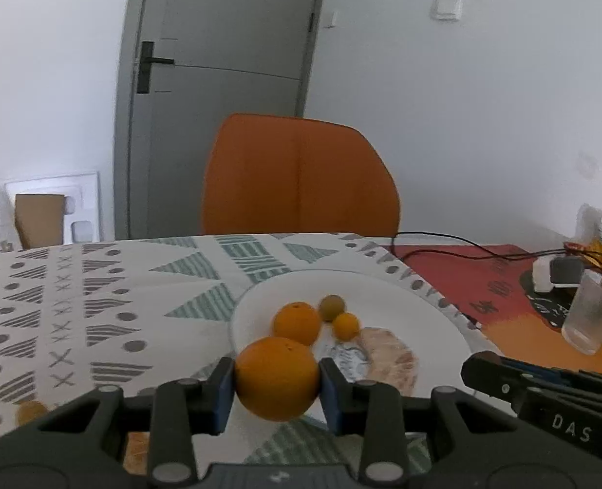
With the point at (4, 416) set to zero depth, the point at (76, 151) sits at 114.8 cm.
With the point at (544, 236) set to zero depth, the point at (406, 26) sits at 33.4 cm.
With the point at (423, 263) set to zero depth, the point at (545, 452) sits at -49.7 cm.
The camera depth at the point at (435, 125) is 103.1 cm.
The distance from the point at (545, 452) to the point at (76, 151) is 167.9 cm.
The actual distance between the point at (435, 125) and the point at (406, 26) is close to 39.8 cm.
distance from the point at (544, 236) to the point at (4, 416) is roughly 98.5 cm
